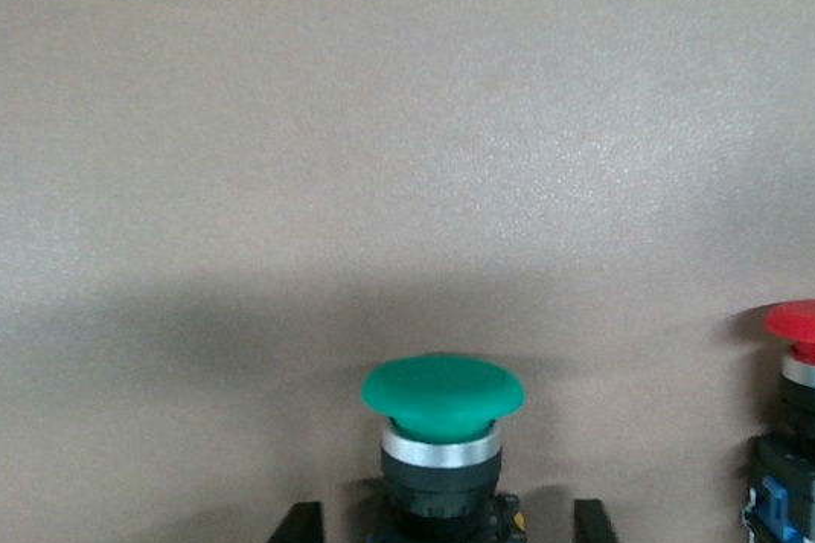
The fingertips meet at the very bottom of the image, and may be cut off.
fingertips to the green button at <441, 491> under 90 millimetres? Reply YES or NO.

YES

